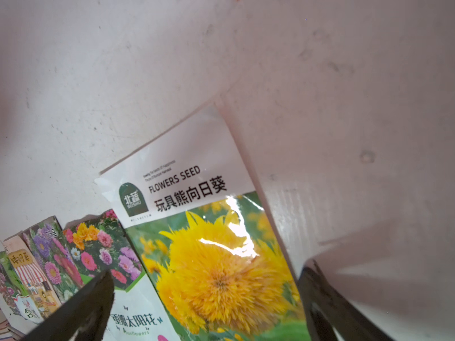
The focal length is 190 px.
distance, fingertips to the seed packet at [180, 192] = 0.048 m
